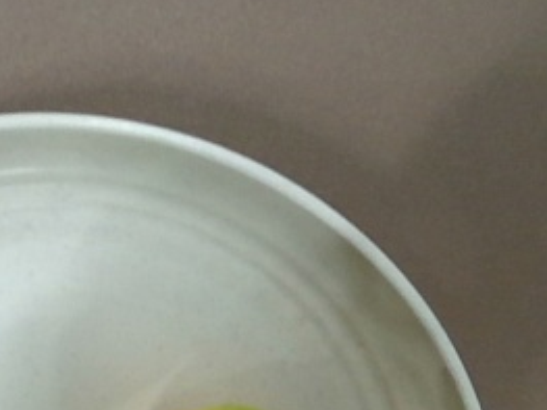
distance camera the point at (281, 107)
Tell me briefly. 17.5 cm or so.
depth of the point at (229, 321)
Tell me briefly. Roughly 17.3 cm.
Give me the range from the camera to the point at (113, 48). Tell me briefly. Estimated at 16.9 cm.
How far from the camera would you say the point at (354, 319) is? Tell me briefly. Estimated at 17.4 cm.
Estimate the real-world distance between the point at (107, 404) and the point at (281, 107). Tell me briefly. About 7.6 cm, straight-line.
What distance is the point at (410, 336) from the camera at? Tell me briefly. Estimated at 17.3 cm.
